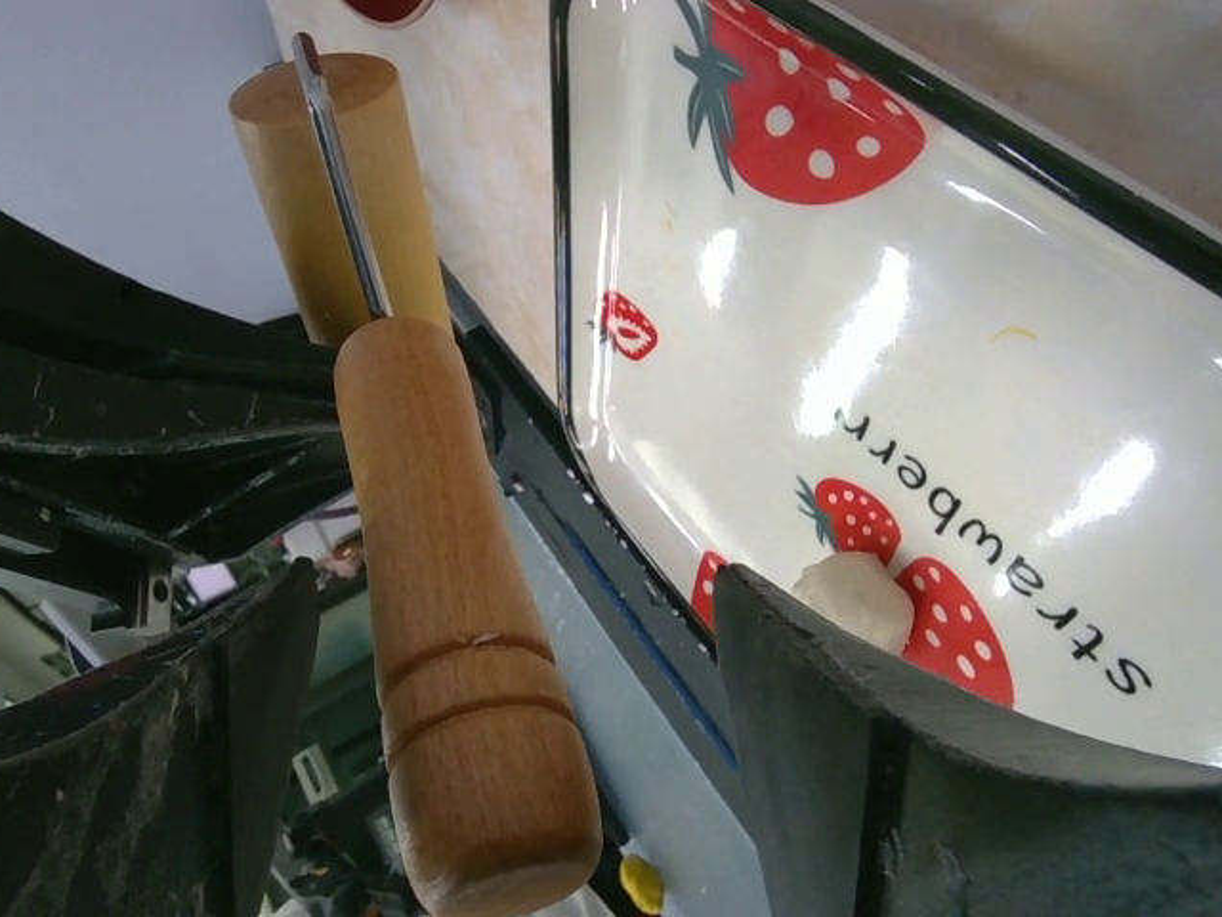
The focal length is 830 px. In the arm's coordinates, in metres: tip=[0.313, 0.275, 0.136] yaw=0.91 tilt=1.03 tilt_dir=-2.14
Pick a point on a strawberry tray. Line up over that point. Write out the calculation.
Strawberry tray: at (921, 358)
Spot straight below the gripper: (971, 336)
Gap right in the image: about -0.008 m
Gap up in the image: about -0.015 m
Image right, in the arm's axes = (cos(yaw), sin(yaw)) = (cos(0.91), sin(0.91)) = (0.614, 0.790)
Image up, in the arm's axes = (-sin(yaw), cos(yaw)) = (-0.790, 0.614)
Move = gap right * image right + gap up * image up = -0.008 * (0.614, 0.790) + (-0.015) * (-0.790, 0.614) = (0.007, -0.016) m
Goal = tip + move = (0.313, 0.275) + (0.007, -0.016) = (0.320, 0.259) m
Distance to move = sqrt(0.007^2 + (-0.016)^2) = 0.017 m
Already lined up (within 0.02 m)? 0.017 < 0.02, so yes
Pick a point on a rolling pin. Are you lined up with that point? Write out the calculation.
Rolling pin: at (493, 797)
Spot straight below the gripper: (971, 336)
Gap right in the image: about 0.036 m (measured in the arm's xy plane; from this camera angle, the point appears left of the landing spot)
Gap up in the image: about 0.022 m (measured in the arm's xy plane; from this camera angle, the point appears below the landing spot)
Image right, in the arm's axes = (cos(yaw), sin(yaw)) = (cos(0.91), sin(0.91)) = (0.614, 0.790)
Image up, in the arm's axes = (-sin(yaw), cos(yaw)) = (-0.790, 0.614)
Move = gap right * image right + gap up * image up = 0.036 * (0.614, 0.790) + 0.022 * (-0.790, 0.614) = (0.005, 0.042) m
Goal = tip + move = (0.313, 0.275) + (0.005, 0.042) = (0.318, 0.317) m
Distance to move = sqrt(0.005^2 + 0.042^2) = 0.042 m
Lined up (within 0.02 m)? 0.042 >= 0.02, so no
